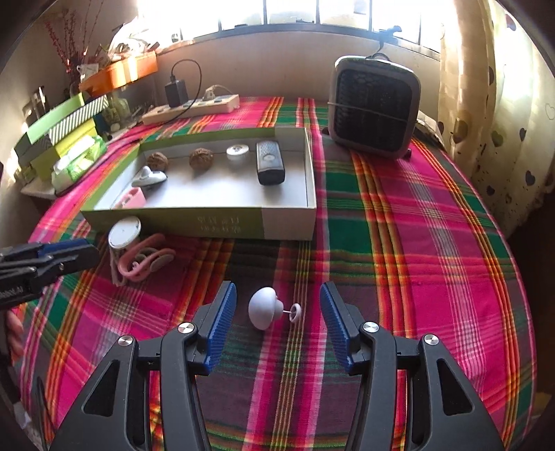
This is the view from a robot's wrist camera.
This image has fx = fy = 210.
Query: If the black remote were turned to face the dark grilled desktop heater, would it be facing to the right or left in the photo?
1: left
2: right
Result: 2: right
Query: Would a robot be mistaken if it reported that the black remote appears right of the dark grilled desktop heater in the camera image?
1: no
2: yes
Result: 2: yes
